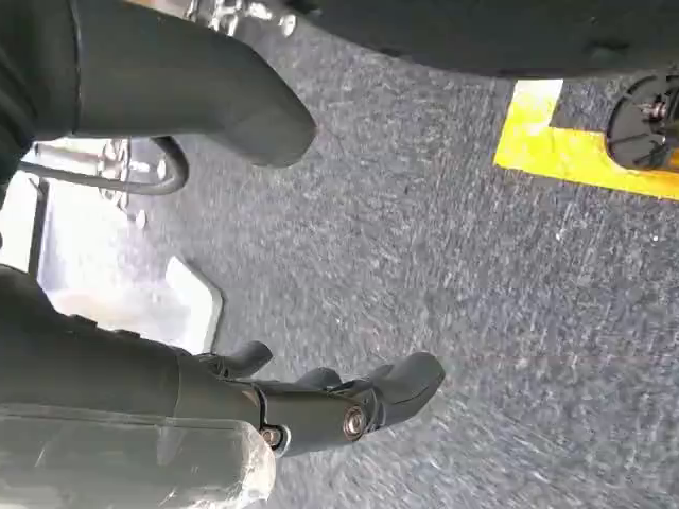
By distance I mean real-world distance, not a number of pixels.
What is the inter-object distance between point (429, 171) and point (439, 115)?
3.64 inches

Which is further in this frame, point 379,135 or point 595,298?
point 379,135

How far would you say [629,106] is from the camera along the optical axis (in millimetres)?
553

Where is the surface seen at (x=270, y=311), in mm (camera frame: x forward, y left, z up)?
(1072, 165, -134)

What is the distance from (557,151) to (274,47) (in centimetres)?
73.8

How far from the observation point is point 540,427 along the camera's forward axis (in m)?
0.629

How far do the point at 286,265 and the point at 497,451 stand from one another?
566 mm

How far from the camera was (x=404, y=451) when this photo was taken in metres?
0.788

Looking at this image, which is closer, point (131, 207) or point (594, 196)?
point (594, 196)

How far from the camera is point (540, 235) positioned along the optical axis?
0.638 m

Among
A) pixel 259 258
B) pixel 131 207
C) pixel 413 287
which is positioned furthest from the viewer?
pixel 131 207

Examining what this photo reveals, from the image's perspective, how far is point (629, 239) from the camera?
1.847ft

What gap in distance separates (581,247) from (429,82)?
369 mm

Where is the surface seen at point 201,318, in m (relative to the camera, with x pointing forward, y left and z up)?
(1.267, 0.389, -0.180)

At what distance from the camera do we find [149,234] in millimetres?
1575

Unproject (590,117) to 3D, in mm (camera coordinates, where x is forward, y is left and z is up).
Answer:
(600, -320, 176)

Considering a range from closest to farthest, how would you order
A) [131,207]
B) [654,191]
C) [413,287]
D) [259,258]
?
[654,191] < [413,287] < [259,258] < [131,207]

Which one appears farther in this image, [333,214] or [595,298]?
[333,214]

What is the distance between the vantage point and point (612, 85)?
22.97 inches

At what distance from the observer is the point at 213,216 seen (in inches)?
50.06

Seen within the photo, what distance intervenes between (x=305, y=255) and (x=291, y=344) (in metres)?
0.202

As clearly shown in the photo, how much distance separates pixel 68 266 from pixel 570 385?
7.903 feet

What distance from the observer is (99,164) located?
71.35 inches
